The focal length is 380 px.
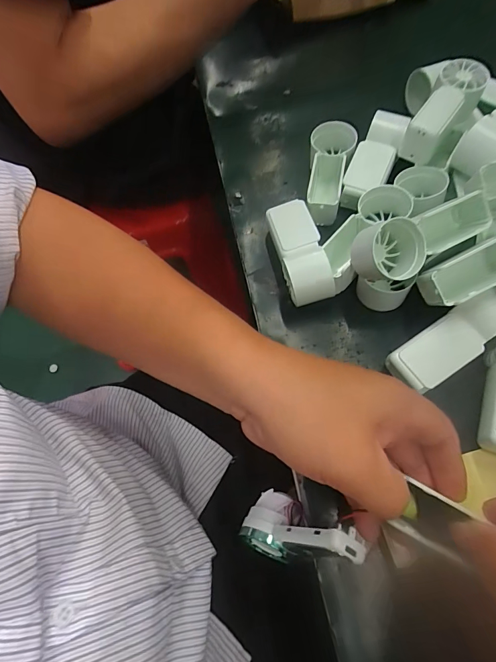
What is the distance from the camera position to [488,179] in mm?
273

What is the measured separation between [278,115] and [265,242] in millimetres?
159

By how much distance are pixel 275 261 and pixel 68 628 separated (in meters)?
0.27

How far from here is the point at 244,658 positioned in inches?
12.74

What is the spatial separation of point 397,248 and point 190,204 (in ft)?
1.61

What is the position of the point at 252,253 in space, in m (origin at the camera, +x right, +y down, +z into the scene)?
(0.004, -0.067, 0.330)

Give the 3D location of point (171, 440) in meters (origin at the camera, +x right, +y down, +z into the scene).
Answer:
(-0.082, 0.116, 0.404)

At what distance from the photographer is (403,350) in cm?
25.6

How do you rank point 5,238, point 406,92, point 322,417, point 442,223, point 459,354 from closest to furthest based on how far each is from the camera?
point 322,417 → point 5,238 → point 459,354 → point 442,223 → point 406,92

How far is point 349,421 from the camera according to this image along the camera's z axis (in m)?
0.17

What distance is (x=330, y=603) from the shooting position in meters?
0.22

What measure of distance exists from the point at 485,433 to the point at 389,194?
7.33 inches

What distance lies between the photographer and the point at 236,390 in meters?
0.19

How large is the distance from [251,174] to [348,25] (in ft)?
0.84

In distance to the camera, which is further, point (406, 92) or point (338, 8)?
point (338, 8)

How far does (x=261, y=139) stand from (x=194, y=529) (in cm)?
36.2

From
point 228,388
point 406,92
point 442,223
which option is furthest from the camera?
point 406,92

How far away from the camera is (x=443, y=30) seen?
45.6cm

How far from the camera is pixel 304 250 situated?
0.945ft

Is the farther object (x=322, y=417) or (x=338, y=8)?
(x=338, y=8)

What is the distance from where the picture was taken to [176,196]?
26.41 inches

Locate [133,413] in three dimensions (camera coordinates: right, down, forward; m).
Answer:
(-0.122, 0.089, 0.405)

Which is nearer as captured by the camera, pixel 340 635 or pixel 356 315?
pixel 340 635
